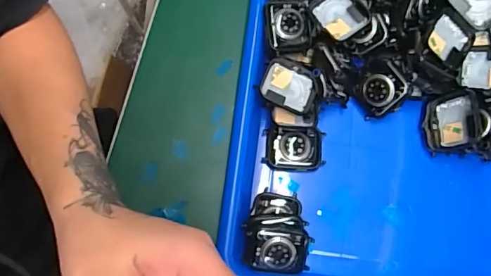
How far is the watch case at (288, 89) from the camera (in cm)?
34.9
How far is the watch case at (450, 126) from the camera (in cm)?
34.9
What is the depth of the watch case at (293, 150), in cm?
35.4
